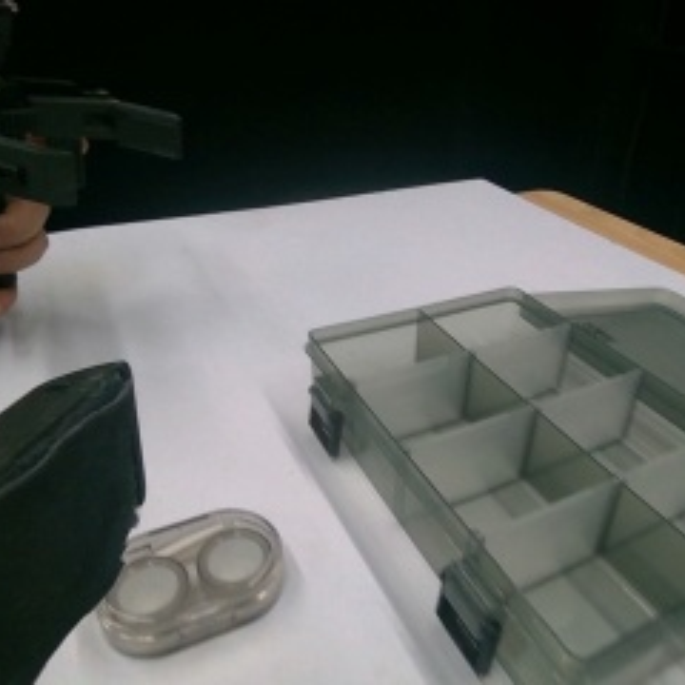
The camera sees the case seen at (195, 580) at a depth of two hundred eleven millimetres.
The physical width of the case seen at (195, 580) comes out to forty-one millimetres.
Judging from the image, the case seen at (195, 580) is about sixty-three millimetres long.
